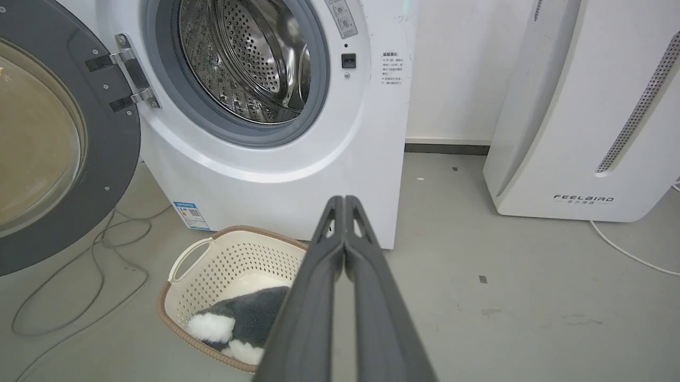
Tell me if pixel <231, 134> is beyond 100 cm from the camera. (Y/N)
N.
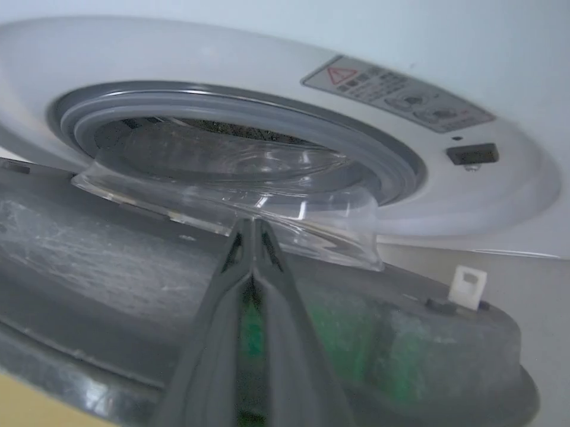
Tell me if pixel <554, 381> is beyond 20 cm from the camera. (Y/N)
Y.
